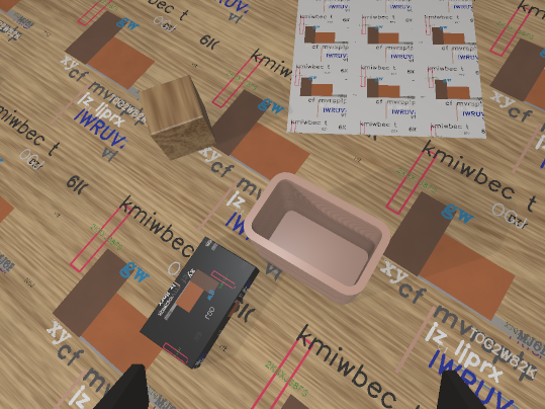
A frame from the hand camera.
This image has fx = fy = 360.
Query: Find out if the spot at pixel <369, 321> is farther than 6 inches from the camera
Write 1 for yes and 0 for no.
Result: 1
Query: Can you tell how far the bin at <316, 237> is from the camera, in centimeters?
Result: 34.6 centimeters.
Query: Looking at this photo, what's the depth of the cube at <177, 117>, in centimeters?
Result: 35.2 centimeters.
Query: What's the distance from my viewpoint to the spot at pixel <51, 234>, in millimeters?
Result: 384 millimeters.
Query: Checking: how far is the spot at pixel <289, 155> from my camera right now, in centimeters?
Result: 38.4 centimeters.
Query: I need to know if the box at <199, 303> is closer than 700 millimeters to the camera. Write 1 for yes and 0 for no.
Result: 1
